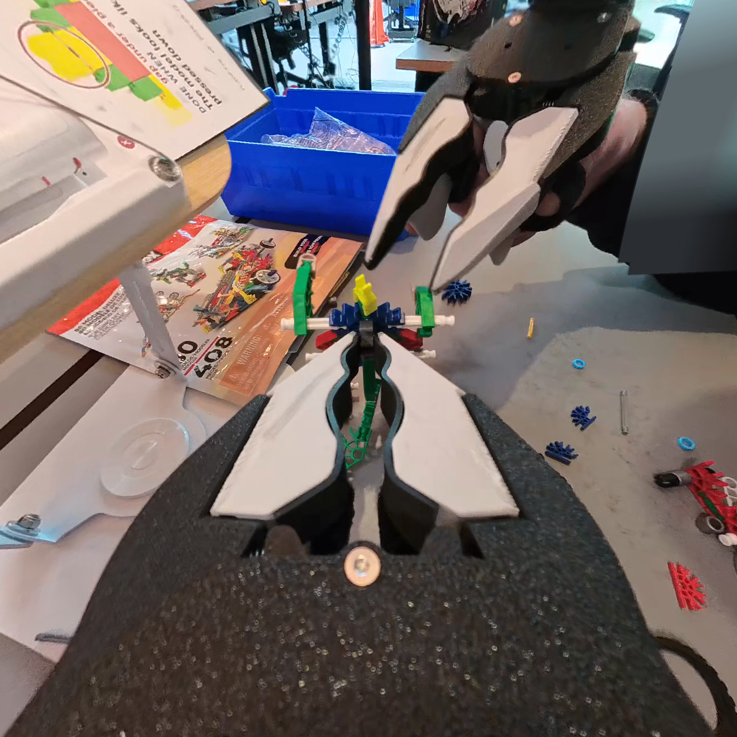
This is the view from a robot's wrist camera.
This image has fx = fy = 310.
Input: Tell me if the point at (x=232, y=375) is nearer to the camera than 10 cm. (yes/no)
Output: No.
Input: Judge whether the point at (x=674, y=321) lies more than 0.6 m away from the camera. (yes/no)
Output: No.
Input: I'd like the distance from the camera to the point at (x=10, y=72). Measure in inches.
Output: Approximately 5.0 in.
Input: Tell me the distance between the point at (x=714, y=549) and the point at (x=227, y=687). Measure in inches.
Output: 11.5 in
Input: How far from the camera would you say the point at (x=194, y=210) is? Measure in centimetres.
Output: The point at (x=194, y=210) sits about 16.8 cm away.
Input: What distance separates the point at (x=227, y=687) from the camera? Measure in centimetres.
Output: Somewhere near 3.9 cm.
